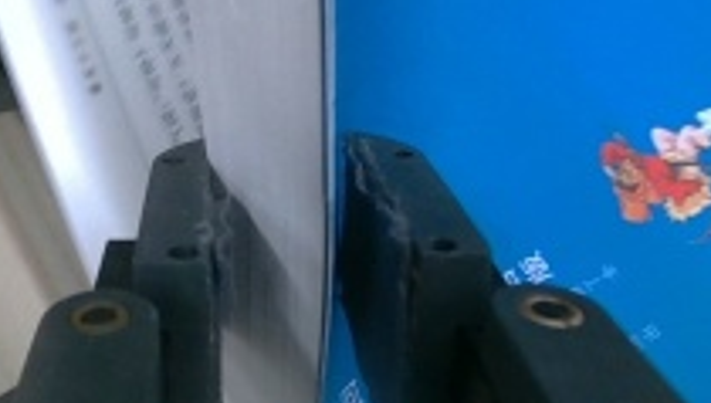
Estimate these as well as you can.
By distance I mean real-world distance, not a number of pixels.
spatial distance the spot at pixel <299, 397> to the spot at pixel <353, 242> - 0.8 inches
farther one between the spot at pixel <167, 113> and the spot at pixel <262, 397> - the spot at pixel <167, 113>
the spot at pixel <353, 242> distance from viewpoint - 3.8 inches
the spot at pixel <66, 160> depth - 5.4 inches
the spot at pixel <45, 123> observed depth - 5.3 inches
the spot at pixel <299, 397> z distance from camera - 3.8 inches
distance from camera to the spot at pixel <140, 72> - 6.0 inches
